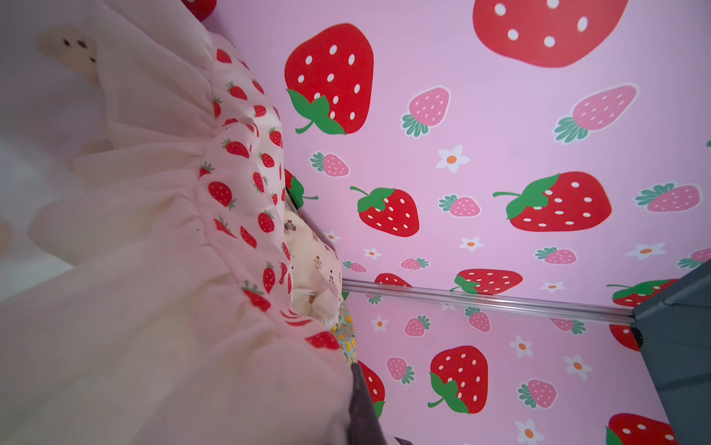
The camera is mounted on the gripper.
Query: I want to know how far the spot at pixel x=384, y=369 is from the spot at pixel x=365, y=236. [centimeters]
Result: About 41.6 cm
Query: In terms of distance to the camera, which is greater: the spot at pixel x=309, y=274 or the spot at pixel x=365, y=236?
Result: The spot at pixel x=365, y=236
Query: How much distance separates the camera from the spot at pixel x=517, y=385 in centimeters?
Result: About 70.2 cm
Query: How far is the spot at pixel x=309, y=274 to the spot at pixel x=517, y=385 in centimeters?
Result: About 66.9 cm
